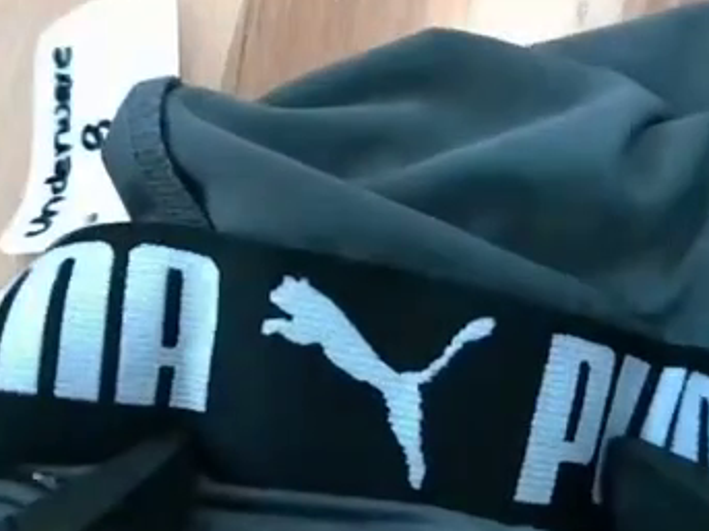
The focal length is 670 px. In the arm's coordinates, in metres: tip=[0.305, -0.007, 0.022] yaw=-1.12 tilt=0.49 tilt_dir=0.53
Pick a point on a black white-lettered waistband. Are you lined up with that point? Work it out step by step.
Black white-lettered waistband: pixel (397, 366)
Spot straight below the gripper: (401, 477)
Error right in the image ≈ -0.001 m
Error up in the image ≈ 0.017 m
Image right, in the arm's axes = (cos(yaw), sin(yaw)) = (cos(-1.12), sin(-1.12)) = (0.436, -0.900)
Image up, in the arm's axes = (-sin(yaw), cos(yaw)) = (0.900, 0.436)
Move = error right * image right + error up * image up = -0.001 * (0.436, -0.900) + 0.017 * (0.900, 0.436) = (0.015, 0.008) m
Goal = tip + move = (0.305, -0.007) + (0.015, 0.008) = (0.320, 0.001) m
Length of the move = sqrt(0.015^2 + 0.008^2) = 0.017 m
Lined up (within 0.02 m)? 0.017 < 0.02, so yes
